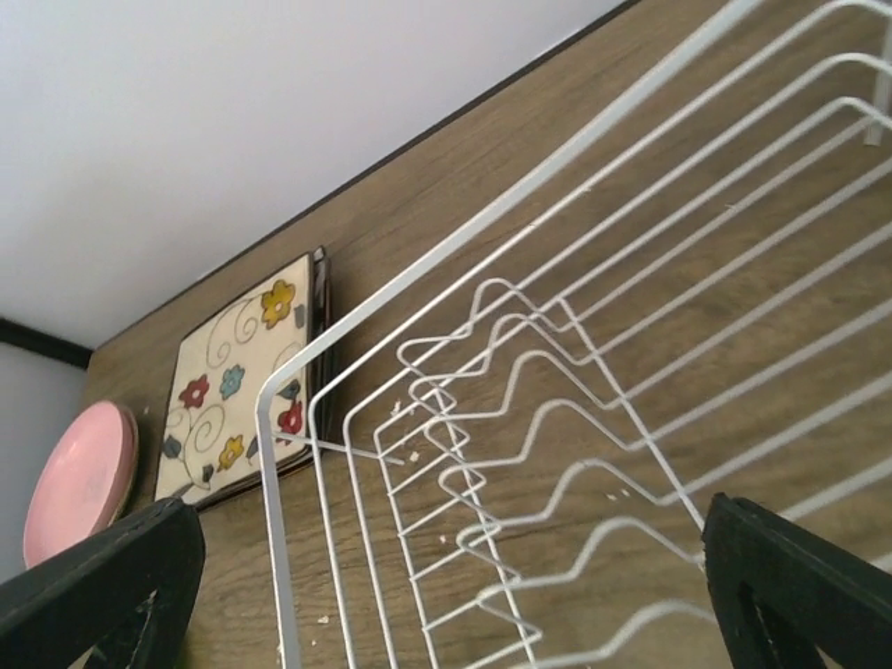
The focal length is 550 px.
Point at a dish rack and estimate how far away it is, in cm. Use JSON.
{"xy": [524, 324], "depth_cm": 37.9}
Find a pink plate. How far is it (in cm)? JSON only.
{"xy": [85, 481], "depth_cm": 68.0}
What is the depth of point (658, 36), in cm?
42.7
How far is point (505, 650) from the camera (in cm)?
30.9
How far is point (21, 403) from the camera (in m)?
0.834
